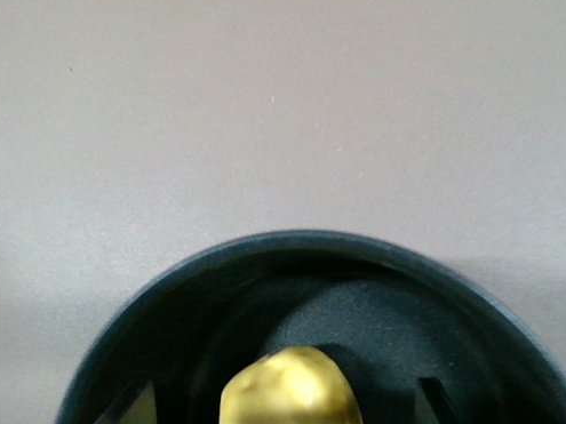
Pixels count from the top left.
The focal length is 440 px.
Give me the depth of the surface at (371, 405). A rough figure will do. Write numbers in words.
one hundred ninety-three millimetres
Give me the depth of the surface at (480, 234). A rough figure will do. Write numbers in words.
one hundred ninety-eight millimetres
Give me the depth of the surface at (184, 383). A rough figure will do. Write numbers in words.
two hundred two millimetres
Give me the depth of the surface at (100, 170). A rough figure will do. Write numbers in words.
two hundred fifty-six millimetres
